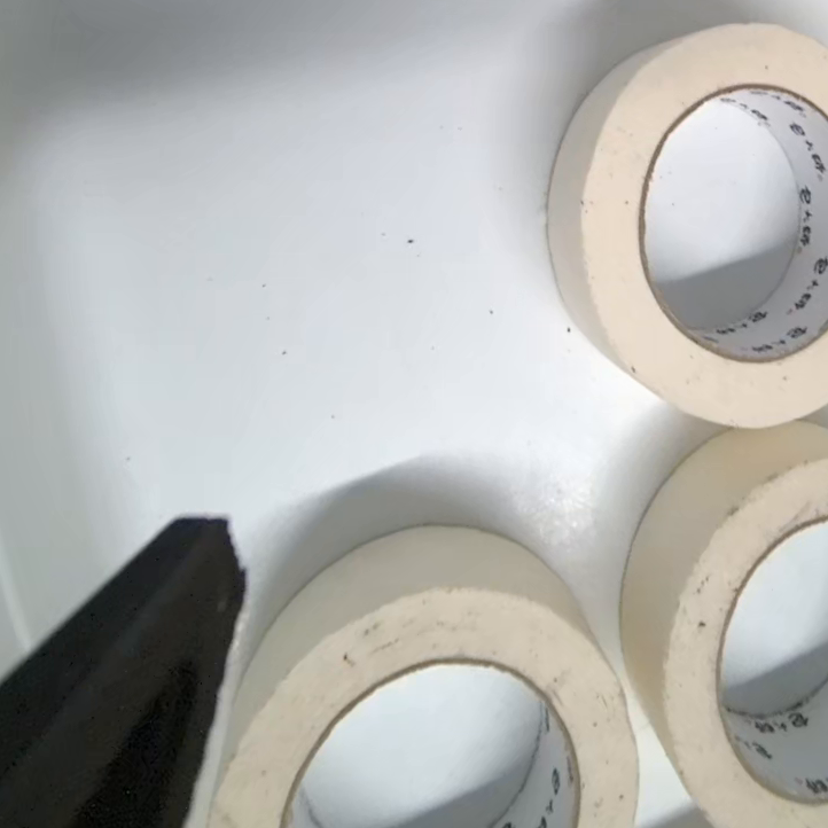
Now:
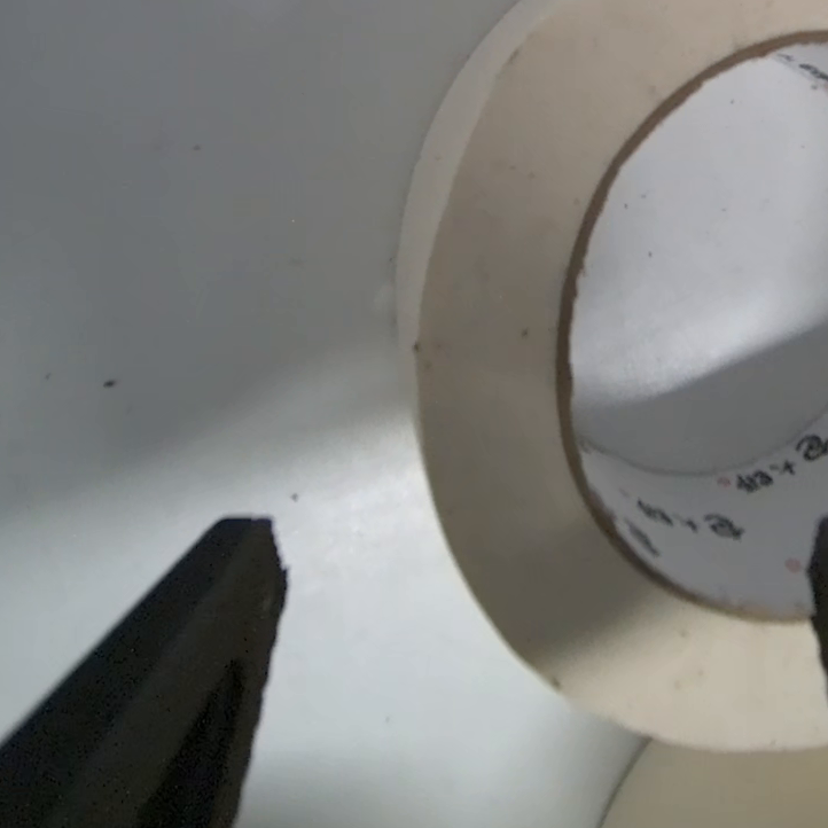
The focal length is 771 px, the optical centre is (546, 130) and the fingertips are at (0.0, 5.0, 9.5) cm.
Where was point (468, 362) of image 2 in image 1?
[607, 213]
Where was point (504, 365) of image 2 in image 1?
[618, 214]
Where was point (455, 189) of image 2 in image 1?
[598, 136]
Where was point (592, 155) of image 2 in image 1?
[656, 128]
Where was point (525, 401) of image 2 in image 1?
[631, 235]
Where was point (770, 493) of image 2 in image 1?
[734, 335]
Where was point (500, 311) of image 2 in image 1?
[616, 191]
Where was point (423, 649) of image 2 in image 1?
[552, 402]
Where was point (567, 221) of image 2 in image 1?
[645, 156]
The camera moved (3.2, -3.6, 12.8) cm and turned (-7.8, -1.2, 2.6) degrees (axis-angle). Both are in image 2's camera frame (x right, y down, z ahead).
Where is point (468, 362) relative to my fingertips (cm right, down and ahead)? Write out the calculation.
Match in image 1: (607, 213)
Lens distortion: small
With the camera's turn undone = (607, 213) rotated by (7.8, 1.2, -2.6) degrees = (624, 105)
Parallax in y = 105 - 362 = -257 px
Pixels from centre = 105 - 130 = -25 px
Depth = (focal length · move down - pixels from centre · move ahead) / parallax = (771 · (-3.6) - (-25) · 12.8) / (-257) = (-2775.6 - (-320)) / (-257) = -2455.6 / (-257) = 9.6 cm
Right of the camera ≈ -1.0 cm
Down from the camera ≈ 2.7 cm
From the fingertips = (right, down, depth) - fingertips = (-1.0, 2.7, 9.6) - (0.0, 5.0, 9.5) = (-1.0, -2.3, 0.1) cm
Would the fingertips close on that exact spot? no
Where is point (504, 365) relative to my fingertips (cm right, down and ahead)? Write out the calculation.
Match in image 1: (618, 214)
Lens distortion: small
With the camera's turn undone = (618, 214) rotated by (7.8, 1.2, -2.6) degrees = (635, 105)
Parallax in y = 105 - 365 = -260 px
Pixels from centre = 105 - 130 = -25 px
Depth = (focal length · move down - pixels from centre · move ahead) / parallax = (771 · (-3.6) - (-25) · 12.8) / (-260) = (-2775.6 - (-320)) / (-260) = -2455.6 / (-260) = 9.4 cm
Right of the camera ≈ -0.5 cm
Down from the camera ≈ 2.7 cm
From the fingertips = (right, down, depth) - fingertips = (-0.5, 2.7, 9.4) - (0.0, 5.0, 9.5) = (-0.5, -2.3, -0.1) cm
Would the fingertips close on that exact spot? no
